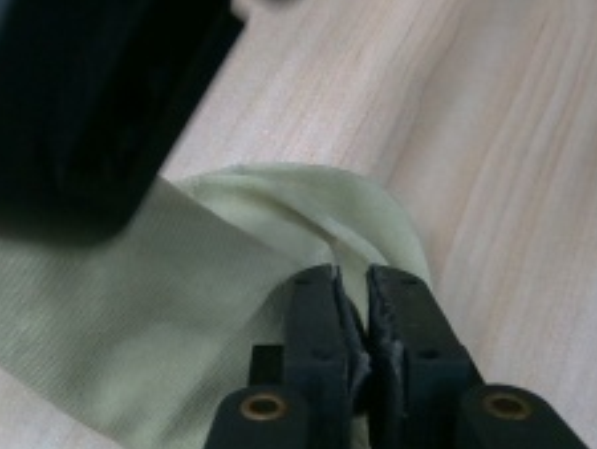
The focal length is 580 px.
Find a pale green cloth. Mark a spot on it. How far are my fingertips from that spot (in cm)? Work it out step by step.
Where the fingertips would meet: at (357, 312), depth ≈ 11.4 cm
Pale green cloth: at (126, 322), depth ≈ 9.6 cm
Ahead = object depth - fingertip depth = 9.6 - 11.4 = -1.8 cm
Right of the fingertips ≈ -4.0 cm
Down from the fingertips ≈ 0.1 cm
Distance = √(ahead² + right² + down²) = √((-1.8)² + (-4.0)² + 0.1²) = 4.4 cm
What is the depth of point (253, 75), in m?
0.157
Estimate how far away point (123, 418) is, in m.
0.096
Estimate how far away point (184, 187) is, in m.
0.122
